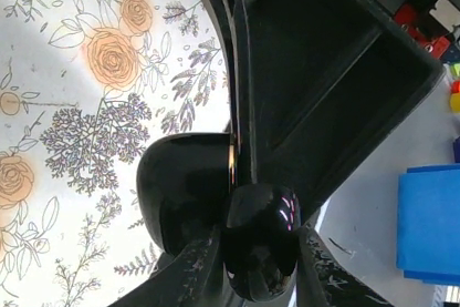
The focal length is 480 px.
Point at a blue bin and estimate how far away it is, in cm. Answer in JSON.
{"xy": [443, 194], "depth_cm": 60.3}
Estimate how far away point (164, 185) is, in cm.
14.5
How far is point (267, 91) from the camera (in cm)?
15.0
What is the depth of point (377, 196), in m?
0.602
